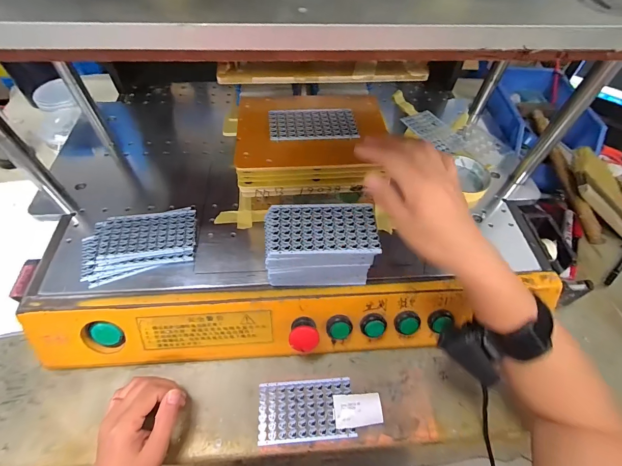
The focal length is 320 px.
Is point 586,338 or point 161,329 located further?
point 586,338

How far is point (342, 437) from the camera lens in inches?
14.59

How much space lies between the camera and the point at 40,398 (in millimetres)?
378

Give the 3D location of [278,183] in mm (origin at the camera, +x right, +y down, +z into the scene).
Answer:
(-42, -63, 405)

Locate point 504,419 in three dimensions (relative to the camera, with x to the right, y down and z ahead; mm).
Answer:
(234, 226, 387)

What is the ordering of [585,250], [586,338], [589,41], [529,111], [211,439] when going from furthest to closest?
[529,111]
[585,250]
[586,338]
[211,439]
[589,41]

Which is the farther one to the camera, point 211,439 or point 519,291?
point 211,439

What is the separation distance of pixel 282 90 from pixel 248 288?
12.81 inches

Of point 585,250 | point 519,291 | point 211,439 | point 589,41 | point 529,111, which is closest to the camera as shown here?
point 589,41

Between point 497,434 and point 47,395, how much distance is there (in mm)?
535

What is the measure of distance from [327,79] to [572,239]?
1.661ft

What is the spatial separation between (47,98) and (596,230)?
98.3 cm

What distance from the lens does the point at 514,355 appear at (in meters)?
0.301

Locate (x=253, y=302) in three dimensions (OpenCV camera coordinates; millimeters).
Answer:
(-68, 82, 378)

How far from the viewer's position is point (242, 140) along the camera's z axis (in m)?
0.405

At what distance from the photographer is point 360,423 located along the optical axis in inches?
14.85

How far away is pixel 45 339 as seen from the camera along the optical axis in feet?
1.207

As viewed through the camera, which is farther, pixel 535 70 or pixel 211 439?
pixel 535 70

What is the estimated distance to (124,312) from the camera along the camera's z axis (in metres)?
0.374

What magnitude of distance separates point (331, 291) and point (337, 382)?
0.121 m

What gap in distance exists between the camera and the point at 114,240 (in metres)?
0.408

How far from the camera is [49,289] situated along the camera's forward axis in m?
0.380

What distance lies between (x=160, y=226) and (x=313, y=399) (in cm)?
29.5
